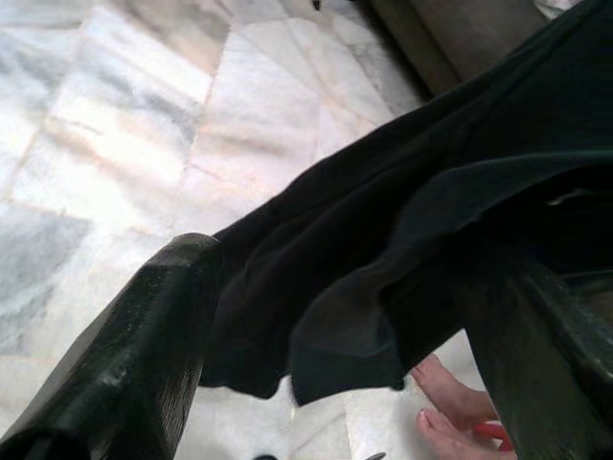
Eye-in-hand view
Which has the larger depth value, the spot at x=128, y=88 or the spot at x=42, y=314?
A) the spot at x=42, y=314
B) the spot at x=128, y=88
B
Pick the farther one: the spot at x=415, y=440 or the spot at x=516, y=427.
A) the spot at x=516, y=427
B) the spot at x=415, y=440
B
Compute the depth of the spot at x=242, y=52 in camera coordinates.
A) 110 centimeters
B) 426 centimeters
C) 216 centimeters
A
